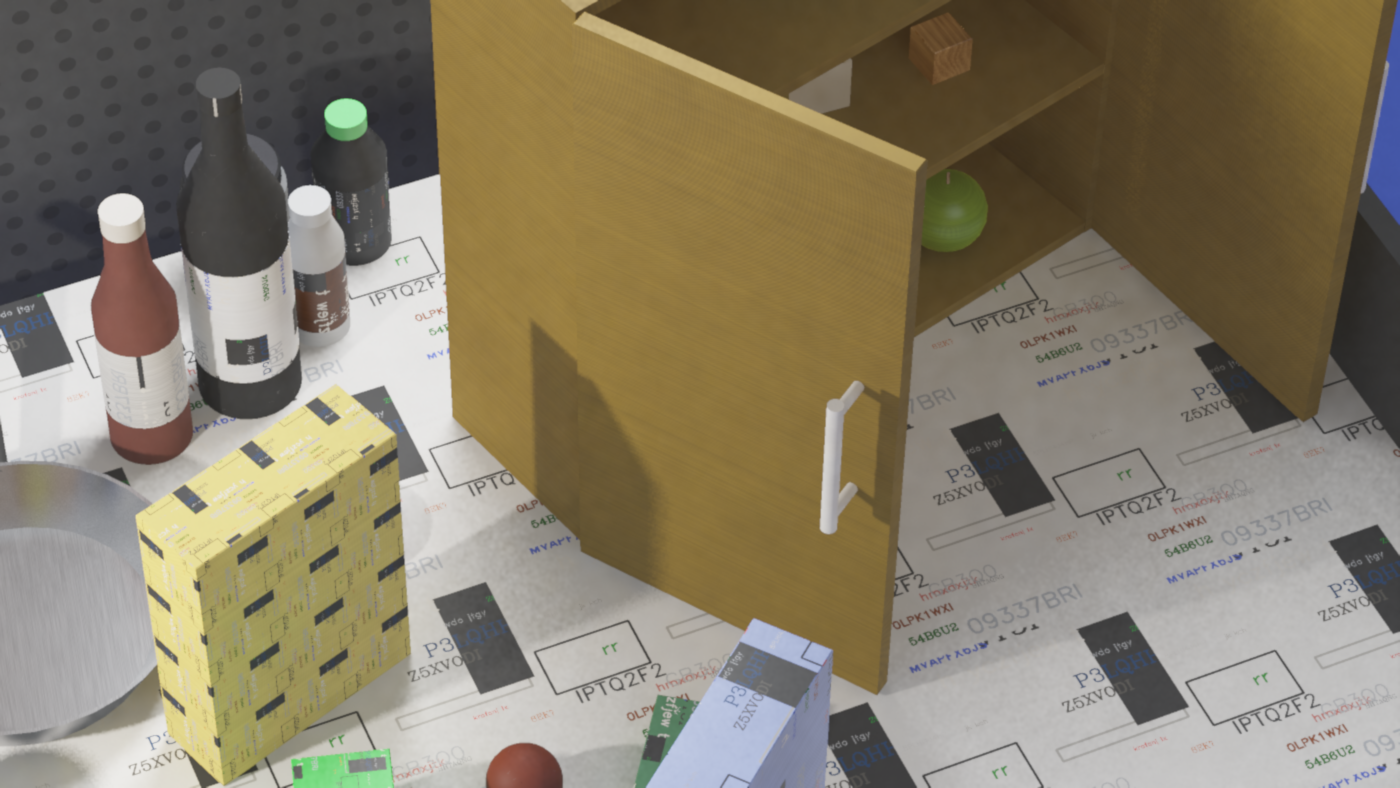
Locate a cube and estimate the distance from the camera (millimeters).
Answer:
[940,48], 2851 millimeters

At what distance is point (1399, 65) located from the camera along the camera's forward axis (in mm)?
4205

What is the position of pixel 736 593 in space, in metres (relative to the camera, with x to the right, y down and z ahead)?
(0.025, 0.137, 2.734)

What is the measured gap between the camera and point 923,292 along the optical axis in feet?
9.723

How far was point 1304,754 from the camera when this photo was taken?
2.699 meters

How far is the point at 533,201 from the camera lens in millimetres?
2608

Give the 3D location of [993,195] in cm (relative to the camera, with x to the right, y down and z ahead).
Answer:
(22.3, -15.1, 303.2)

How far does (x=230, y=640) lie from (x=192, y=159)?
1.538 feet

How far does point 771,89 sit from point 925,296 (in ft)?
1.235

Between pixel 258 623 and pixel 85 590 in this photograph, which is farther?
pixel 85 590

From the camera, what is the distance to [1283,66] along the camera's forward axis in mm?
2711

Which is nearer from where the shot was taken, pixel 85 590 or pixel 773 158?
pixel 773 158

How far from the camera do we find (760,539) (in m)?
2.676

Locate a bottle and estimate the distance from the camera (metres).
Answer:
(237,264), 2.765 metres

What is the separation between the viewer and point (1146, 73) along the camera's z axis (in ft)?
9.380

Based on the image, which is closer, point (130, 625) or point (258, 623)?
point (258, 623)

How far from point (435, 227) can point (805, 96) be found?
1.127 ft

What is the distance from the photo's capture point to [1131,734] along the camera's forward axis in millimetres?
2708

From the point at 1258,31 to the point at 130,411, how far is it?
830 millimetres
